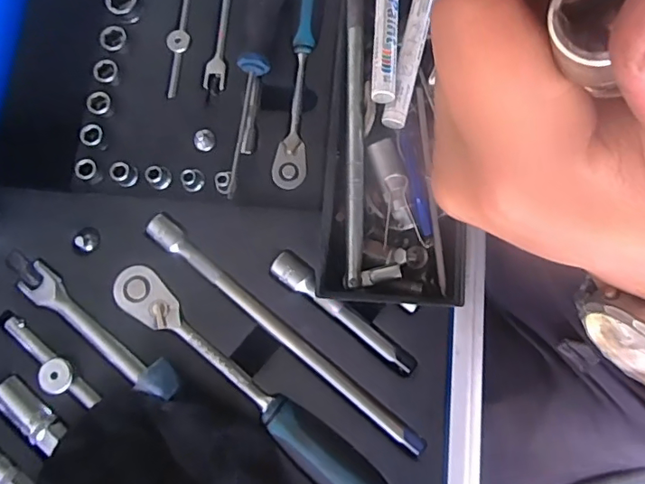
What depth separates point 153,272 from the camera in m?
0.388

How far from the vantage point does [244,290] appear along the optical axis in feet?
1.253

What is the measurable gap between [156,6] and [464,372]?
0.369m

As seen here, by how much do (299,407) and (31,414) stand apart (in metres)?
0.181

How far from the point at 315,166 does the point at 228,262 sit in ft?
0.311

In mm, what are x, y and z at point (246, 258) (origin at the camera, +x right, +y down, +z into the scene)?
(-54, 11, 384)

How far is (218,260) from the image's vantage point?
386mm

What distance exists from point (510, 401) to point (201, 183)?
0.907ft

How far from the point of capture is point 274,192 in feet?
1.274

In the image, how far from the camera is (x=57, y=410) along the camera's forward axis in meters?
0.378

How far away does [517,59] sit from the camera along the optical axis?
3.84 inches

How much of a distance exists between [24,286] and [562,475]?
409mm

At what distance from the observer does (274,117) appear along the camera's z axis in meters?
0.397

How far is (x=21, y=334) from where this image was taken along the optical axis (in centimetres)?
38.9

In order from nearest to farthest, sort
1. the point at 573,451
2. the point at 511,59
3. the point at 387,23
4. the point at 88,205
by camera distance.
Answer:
the point at 511,59
the point at 387,23
the point at 573,451
the point at 88,205

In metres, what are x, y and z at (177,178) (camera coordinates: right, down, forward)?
(-0.107, -0.049, 0.399)

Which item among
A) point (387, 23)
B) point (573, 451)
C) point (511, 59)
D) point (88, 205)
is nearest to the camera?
point (511, 59)

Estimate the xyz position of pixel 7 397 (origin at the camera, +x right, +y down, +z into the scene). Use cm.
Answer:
(-21.1, 10.4, 38.1)

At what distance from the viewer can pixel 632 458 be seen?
1.158 ft

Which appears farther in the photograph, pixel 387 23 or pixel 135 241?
pixel 135 241

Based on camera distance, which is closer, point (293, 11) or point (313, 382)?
point (313, 382)

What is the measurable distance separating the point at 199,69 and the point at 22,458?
0.299 meters
